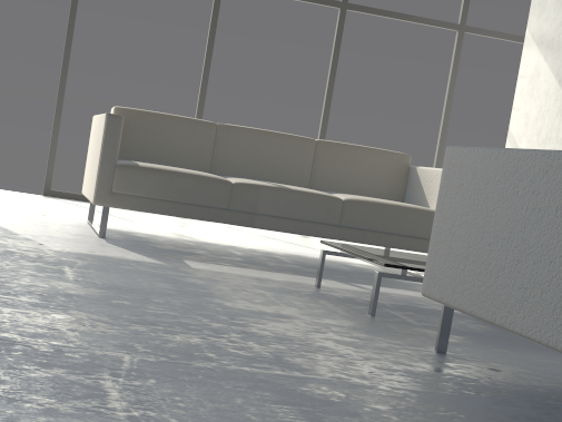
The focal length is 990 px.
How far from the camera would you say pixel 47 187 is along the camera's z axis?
23.1 ft

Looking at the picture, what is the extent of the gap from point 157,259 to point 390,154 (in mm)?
1960

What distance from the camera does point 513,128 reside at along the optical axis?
6755 mm

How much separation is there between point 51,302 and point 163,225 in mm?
3465

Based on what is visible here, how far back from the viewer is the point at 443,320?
2.91 m

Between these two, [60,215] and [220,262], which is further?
[60,215]

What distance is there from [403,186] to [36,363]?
396 cm

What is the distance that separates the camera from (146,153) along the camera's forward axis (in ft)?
17.2

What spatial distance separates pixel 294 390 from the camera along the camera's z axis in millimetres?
2075

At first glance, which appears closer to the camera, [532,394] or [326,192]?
[532,394]

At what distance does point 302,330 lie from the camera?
2.89 meters

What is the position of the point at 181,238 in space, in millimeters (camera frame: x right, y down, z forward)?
(-540, 152, 5346)

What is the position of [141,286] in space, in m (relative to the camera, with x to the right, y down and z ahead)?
(-0.46, 0.25, 3.23)

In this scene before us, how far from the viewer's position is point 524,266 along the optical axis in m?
2.38

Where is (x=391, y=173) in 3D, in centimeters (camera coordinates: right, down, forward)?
(61, -21, 563)

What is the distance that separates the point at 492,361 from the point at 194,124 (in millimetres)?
2775

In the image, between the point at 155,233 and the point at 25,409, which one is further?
the point at 155,233

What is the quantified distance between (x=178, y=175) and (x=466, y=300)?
233 centimetres

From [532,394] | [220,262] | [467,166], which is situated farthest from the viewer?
[220,262]

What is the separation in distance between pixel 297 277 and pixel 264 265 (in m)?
0.33

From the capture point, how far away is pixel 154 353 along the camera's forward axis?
2197mm

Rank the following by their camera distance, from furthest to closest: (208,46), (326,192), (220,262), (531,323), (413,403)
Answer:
(208,46)
(326,192)
(220,262)
(531,323)
(413,403)

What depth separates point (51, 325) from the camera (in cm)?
231
